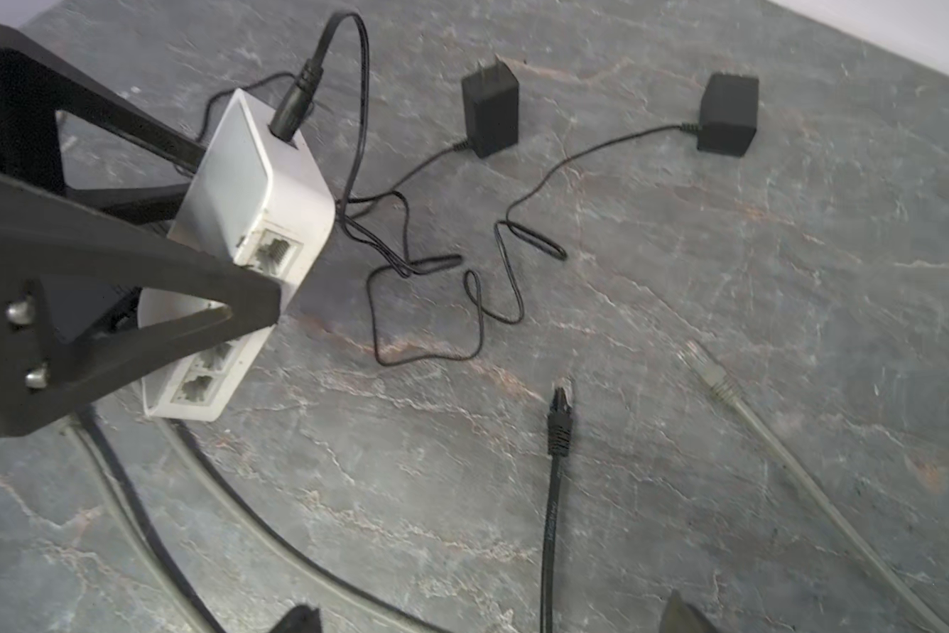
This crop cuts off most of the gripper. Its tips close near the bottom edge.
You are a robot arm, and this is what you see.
<question>Are my finger tips less than 7 cm off from the white plastic switch box at (258, 210)?</question>
<answer>no</answer>
<question>From the wrist camera view, how far is the plug at (490, 86) from the fingertips?</question>
<answer>Close to 32.2 cm.</answer>
